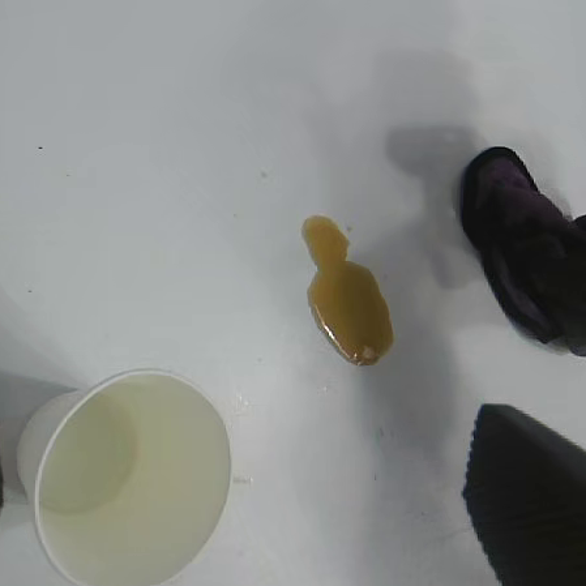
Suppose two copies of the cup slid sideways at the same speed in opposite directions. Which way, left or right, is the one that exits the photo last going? Right.
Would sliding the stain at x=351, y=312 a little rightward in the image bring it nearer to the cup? No.
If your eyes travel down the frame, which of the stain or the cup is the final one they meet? The cup.
